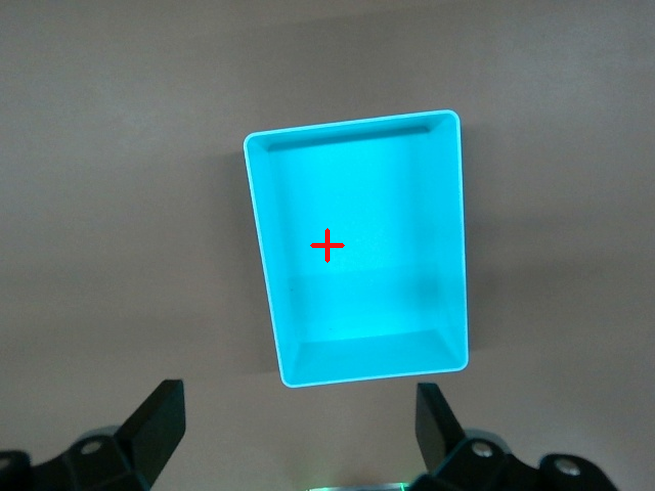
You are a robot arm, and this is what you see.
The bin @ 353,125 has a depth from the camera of 17.9 inches.
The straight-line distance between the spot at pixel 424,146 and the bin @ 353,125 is 4.8 inches.
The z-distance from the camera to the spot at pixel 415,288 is 22.5 inches.
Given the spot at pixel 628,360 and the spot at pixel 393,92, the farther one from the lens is the spot at pixel 628,360.
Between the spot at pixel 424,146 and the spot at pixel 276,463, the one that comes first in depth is the spot at pixel 424,146.
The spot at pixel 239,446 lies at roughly 25.1 inches from the camera.
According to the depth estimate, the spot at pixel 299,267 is 22.3 inches from the camera.
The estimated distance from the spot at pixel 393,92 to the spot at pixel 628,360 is 21.0 inches.
